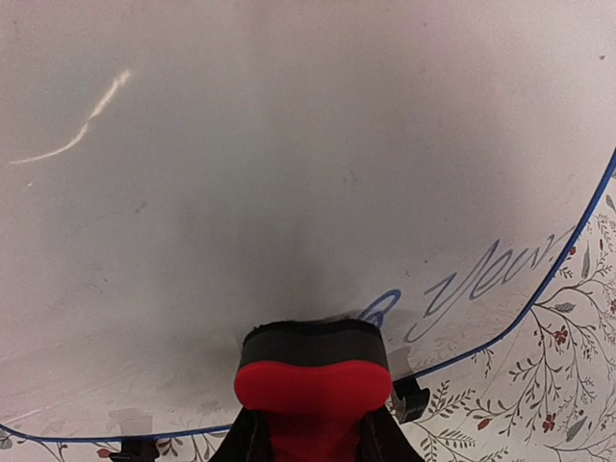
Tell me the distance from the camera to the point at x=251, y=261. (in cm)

Looks like 6.5 centimetres.

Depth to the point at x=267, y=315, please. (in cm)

Around 7.9 centimetres.

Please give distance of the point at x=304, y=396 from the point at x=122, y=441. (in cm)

My estimate is 13.3 centimetres.

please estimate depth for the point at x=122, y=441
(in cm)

Roughly 12.7 centimetres from the viewpoint.

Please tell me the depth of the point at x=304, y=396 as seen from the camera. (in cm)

Approximately 7.0 centimetres.

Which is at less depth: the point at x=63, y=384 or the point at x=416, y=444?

The point at x=63, y=384 is the nearer one.

